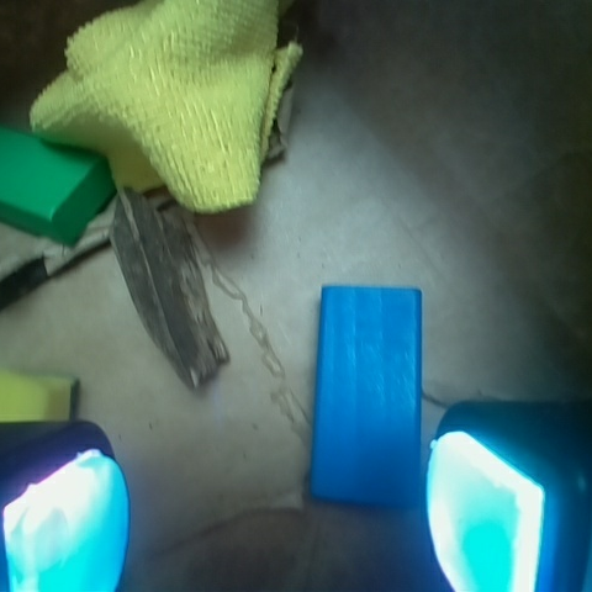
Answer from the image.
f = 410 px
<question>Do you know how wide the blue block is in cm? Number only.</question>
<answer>2.9</answer>
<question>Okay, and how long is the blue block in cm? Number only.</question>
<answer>6.0</answer>
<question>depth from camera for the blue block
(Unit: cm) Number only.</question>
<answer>11.4</answer>
